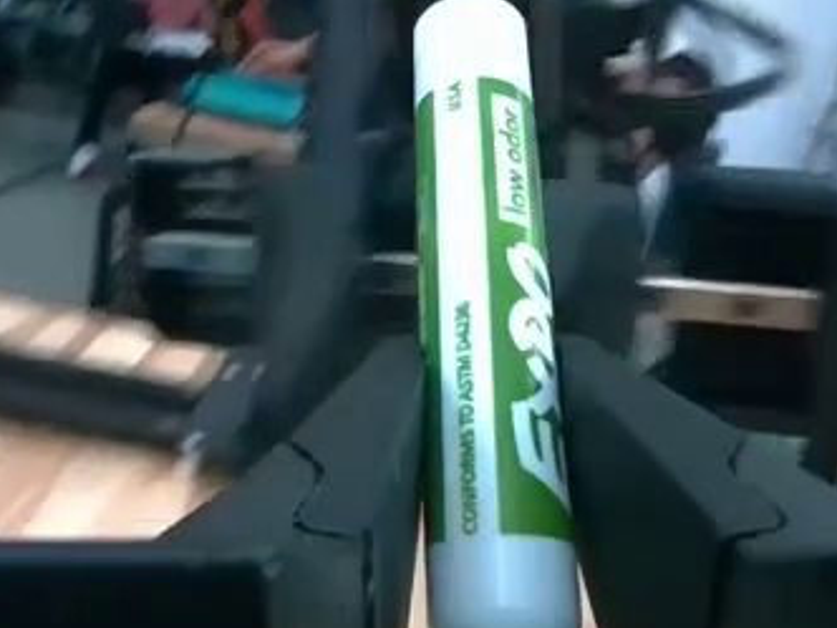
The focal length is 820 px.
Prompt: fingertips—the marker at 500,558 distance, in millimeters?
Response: 29 mm.

